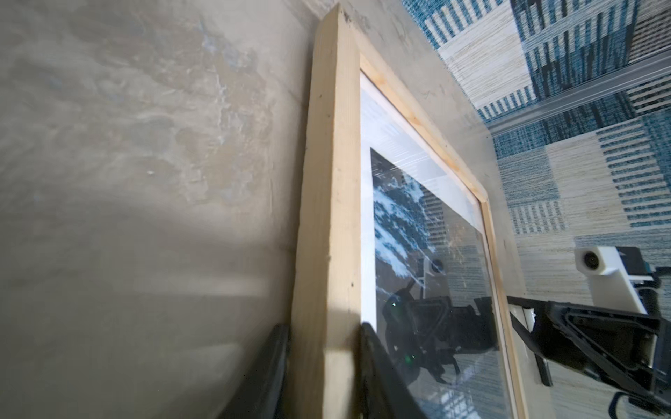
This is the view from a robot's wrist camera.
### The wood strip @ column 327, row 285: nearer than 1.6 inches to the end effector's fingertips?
Yes.

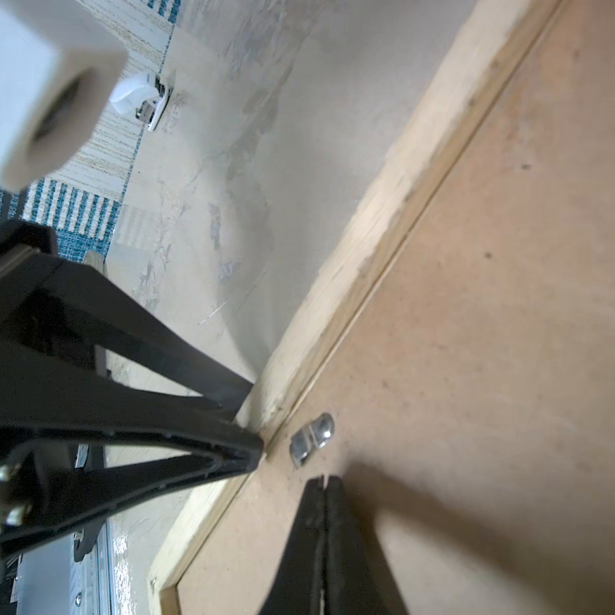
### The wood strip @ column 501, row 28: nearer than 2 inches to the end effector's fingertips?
No.

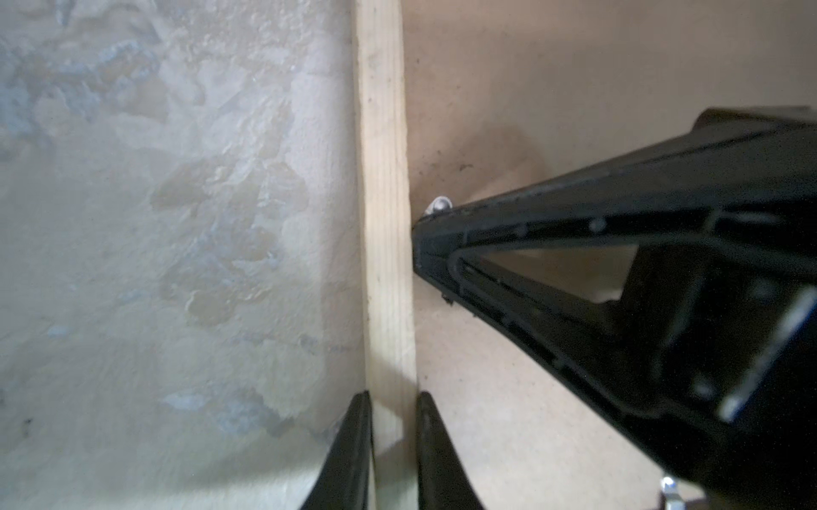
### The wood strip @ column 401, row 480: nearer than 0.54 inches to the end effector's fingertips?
No.

